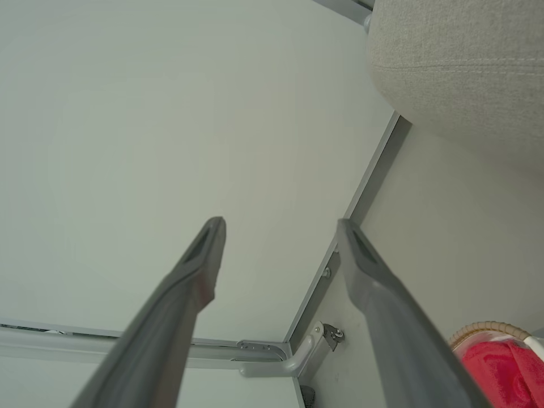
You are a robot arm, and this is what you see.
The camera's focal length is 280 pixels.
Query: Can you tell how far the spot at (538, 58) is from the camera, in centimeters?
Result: 15.9 cm.
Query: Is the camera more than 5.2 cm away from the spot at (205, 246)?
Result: Yes.
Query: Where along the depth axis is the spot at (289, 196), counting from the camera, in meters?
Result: 0.731 m.
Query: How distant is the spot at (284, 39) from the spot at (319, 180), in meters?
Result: 0.334 m.
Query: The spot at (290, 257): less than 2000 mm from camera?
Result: Yes.
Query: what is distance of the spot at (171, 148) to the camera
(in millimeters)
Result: 623 mm.
